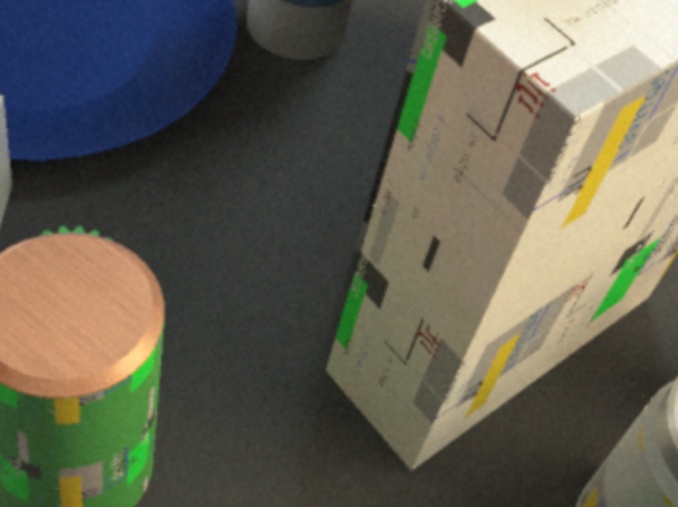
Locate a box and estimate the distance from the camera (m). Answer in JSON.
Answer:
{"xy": [575, 142], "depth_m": 0.332}

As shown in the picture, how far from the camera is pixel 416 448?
0.49 metres

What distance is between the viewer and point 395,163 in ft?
1.31

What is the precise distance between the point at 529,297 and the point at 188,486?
0.548ft

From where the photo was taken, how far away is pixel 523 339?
464mm

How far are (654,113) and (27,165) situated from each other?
1.081 ft

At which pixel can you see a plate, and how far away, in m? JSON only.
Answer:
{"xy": [37, 14], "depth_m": 0.624}

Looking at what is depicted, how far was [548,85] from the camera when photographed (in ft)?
1.07

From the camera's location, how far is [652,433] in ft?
1.39

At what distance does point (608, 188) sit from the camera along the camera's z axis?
0.39 m

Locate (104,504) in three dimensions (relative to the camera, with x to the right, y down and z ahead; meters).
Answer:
(-0.090, 0.096, 0.438)

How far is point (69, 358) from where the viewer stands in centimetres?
36.7

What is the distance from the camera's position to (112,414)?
0.38 metres

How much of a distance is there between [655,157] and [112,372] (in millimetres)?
205

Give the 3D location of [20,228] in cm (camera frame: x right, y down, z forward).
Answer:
(-15.4, -1.2, 54.2)
